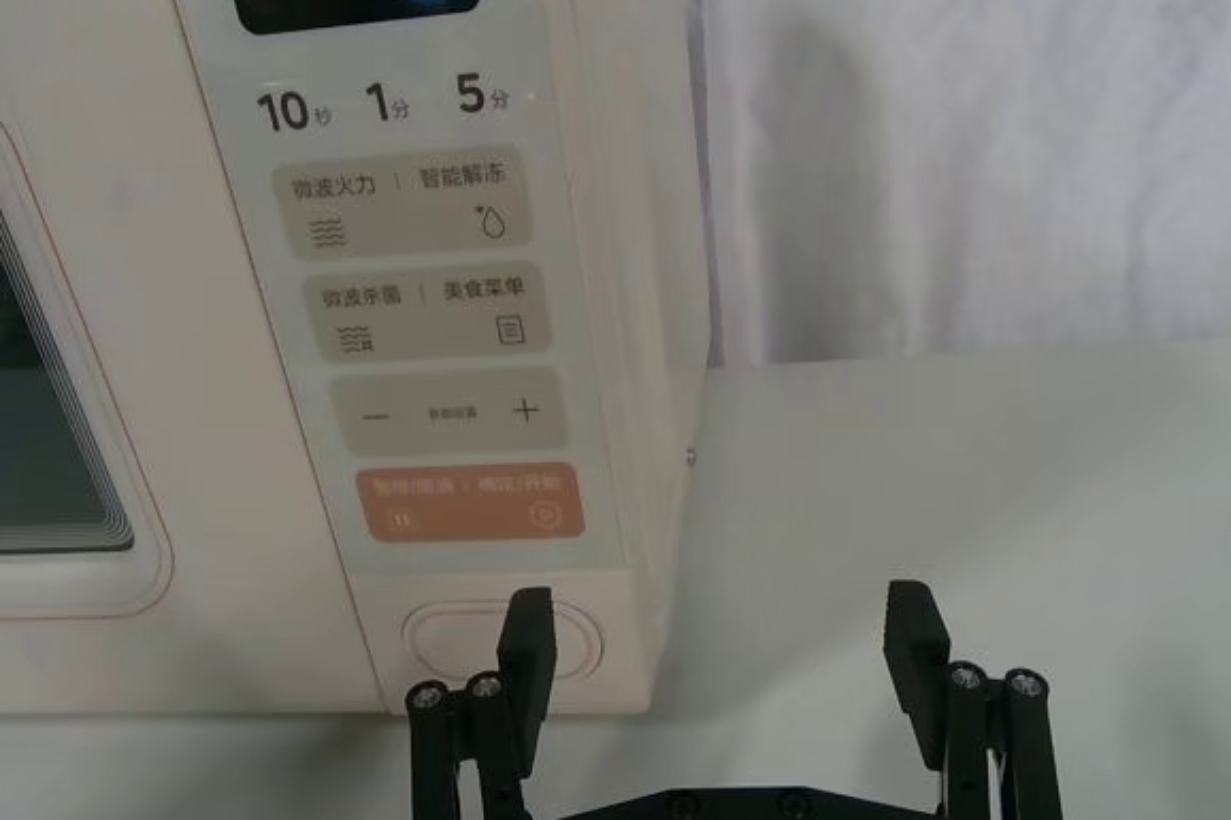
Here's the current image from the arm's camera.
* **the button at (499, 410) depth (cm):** 20.7
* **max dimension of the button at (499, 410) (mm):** 57
